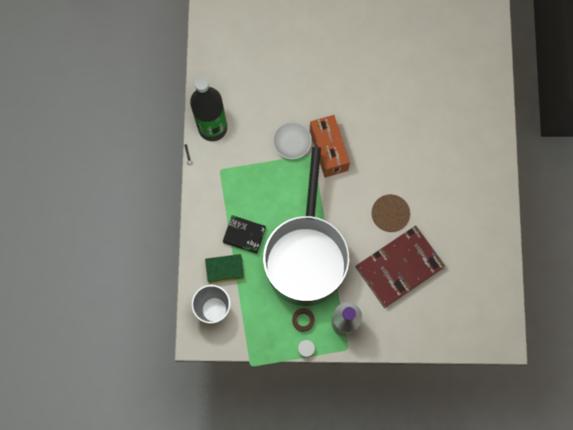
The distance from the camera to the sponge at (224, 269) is 2.3m.
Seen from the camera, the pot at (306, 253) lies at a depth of 2.3m.
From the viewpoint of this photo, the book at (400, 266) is 2.3m away.
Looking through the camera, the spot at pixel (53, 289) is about 3.0m away.
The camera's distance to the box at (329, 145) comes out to 2.3m.
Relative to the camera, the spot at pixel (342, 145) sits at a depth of 2.3m.
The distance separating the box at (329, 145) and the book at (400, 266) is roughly 0.3m.
